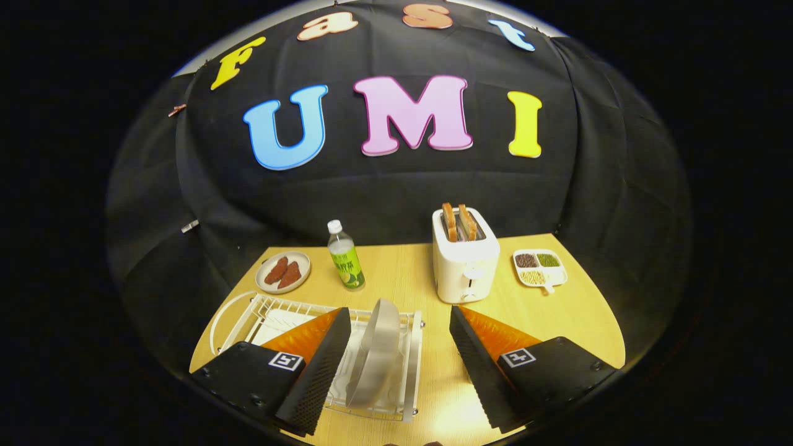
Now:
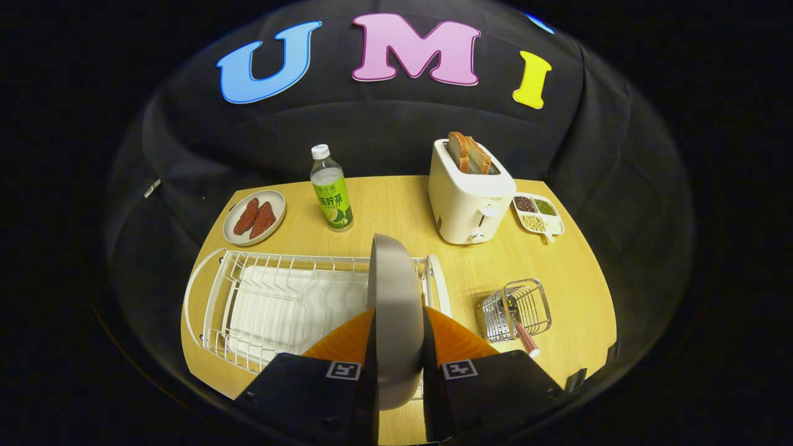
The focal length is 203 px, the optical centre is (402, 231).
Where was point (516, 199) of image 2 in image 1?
[518, 257]
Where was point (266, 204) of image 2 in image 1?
[294, 263]
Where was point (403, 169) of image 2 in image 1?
[412, 238]
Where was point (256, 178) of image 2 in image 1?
[286, 238]
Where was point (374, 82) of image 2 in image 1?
[381, 156]
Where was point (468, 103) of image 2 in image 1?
[467, 166]
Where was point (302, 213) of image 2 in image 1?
[324, 273]
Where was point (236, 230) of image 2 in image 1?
[267, 280]
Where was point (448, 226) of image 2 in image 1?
[442, 287]
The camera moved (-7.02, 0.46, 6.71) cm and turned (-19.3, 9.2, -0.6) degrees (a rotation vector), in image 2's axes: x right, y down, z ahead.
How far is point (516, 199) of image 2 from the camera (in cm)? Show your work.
Same point in image 1: (518, 257)
Lens distortion: too large to triangulate
Depth ~ 50.1 cm
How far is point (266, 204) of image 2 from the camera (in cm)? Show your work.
Same point in image 1: (294, 263)
Lens distortion: too large to triangulate
Depth ~ 43.7 cm
